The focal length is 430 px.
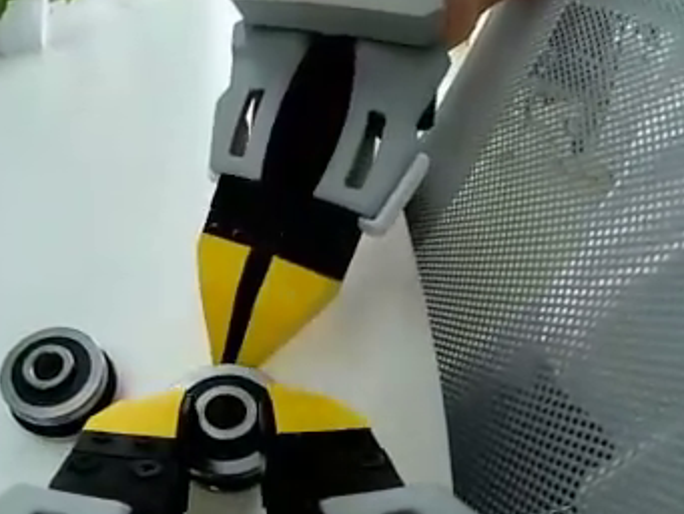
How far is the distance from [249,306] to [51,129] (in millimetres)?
296

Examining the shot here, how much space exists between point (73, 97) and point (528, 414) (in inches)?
18.54

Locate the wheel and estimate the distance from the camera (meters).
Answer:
(227, 422), 0.121 meters

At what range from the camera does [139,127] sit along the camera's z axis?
307 millimetres

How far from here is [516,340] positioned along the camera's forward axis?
171mm

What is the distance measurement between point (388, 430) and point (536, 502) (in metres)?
0.067

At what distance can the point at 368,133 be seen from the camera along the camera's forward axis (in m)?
0.136

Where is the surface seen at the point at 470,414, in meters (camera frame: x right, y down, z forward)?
(0.058, 0.068, 0.169)

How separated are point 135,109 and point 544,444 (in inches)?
15.45

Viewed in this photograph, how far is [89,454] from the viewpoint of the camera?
0.069m

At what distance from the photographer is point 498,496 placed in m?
0.138

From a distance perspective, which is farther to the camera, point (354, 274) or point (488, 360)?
point (354, 274)

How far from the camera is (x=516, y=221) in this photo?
19.4 centimetres

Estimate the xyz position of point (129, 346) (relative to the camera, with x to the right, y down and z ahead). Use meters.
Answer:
(-0.084, 0.039, 0.154)

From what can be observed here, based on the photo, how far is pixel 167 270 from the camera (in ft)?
0.626

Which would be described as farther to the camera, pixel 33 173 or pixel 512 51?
pixel 33 173

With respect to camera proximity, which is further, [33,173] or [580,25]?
[33,173]

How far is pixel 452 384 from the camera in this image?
7.32 inches
